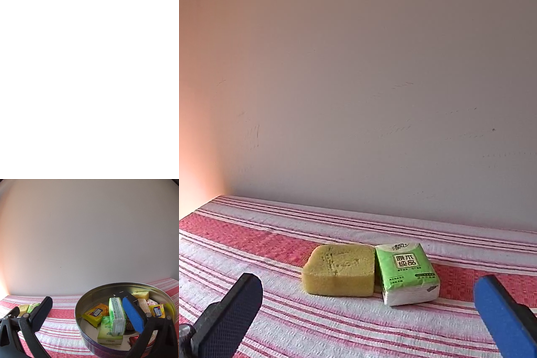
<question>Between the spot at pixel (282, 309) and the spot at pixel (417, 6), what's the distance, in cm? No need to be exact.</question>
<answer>about 38 centimeters</answer>
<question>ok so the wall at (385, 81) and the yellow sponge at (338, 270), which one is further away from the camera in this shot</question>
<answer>the wall</answer>
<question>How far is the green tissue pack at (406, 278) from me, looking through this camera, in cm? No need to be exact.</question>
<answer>about 20 centimeters</answer>
